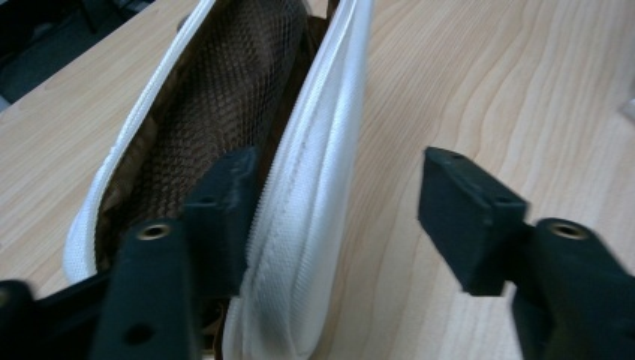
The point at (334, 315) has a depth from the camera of 16 cm.
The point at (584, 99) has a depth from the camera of 22 cm.
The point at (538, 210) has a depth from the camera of 18 cm.
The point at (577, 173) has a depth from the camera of 19 cm.
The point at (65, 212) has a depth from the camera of 22 cm.
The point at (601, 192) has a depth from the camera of 18 cm.
